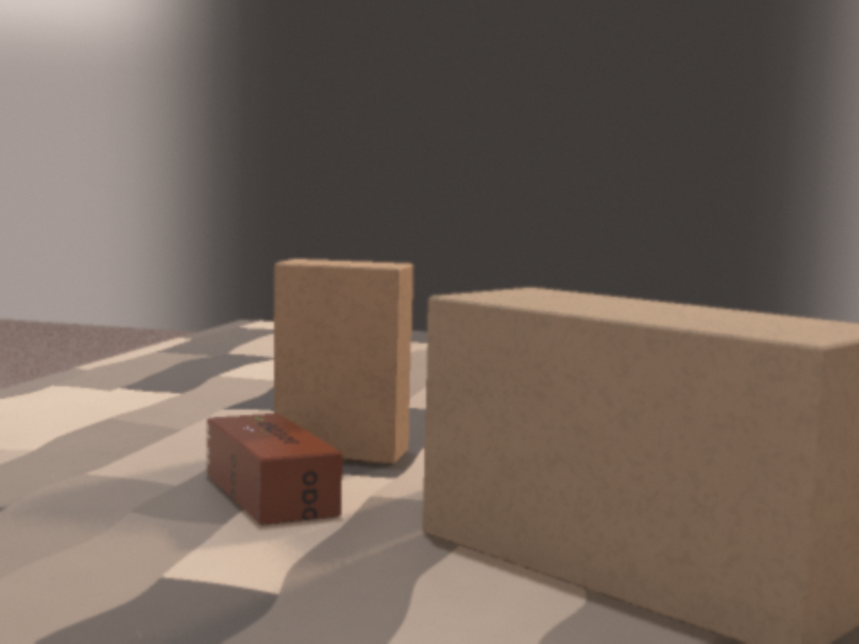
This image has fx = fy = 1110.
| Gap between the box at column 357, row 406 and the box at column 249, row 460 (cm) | 2 |
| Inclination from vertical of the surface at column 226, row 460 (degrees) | 0 |
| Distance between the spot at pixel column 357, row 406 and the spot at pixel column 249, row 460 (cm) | 9 |
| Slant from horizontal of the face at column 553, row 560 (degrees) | 90 |
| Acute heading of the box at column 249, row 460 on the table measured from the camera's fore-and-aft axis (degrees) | 27 |
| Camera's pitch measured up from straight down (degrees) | 83 |
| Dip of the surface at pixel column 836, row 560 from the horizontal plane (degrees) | 90 |
